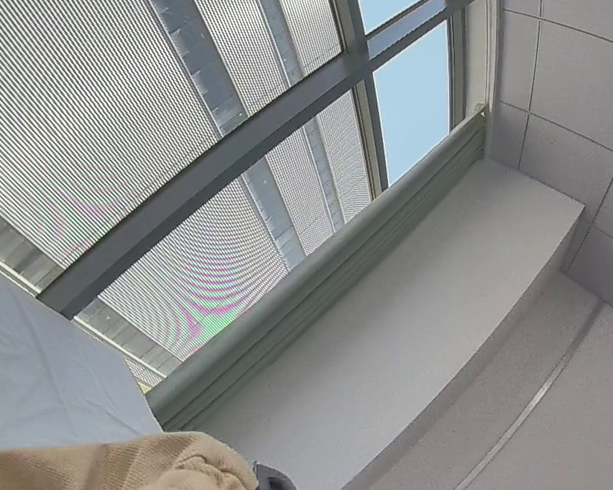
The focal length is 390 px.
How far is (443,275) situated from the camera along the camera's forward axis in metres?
2.30

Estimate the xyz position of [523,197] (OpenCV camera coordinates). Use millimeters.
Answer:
(1494, -332, 2538)

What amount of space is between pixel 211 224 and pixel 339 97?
2.753ft

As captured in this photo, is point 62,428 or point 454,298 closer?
point 62,428

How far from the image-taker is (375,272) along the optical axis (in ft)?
7.83

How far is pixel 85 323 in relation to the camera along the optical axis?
131.9 cm

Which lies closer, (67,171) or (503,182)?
(67,171)

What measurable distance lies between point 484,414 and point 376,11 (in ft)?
8.30

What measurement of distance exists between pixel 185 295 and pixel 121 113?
2.723 ft

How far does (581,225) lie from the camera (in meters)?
2.48

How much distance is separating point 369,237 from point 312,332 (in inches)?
24.80

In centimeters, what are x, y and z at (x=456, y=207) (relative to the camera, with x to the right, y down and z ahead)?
(101.8, -25.7, 258.2)

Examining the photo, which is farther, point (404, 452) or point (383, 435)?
point (404, 452)

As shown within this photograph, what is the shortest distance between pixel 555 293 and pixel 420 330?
1537 millimetres

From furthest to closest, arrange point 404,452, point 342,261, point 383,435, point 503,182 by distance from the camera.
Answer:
point 503,182, point 404,452, point 342,261, point 383,435

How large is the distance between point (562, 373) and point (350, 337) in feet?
5.57

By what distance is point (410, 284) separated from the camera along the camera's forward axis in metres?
2.31

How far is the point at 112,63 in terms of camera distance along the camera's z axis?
1.04 metres

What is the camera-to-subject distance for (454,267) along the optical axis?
91.35 inches

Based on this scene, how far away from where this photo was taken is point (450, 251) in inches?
94.24

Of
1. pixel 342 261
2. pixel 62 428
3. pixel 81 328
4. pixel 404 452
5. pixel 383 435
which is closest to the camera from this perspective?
pixel 62 428

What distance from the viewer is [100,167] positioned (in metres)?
1.18

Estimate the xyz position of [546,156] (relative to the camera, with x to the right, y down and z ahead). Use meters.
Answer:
(1.595, -0.591, 2.384)
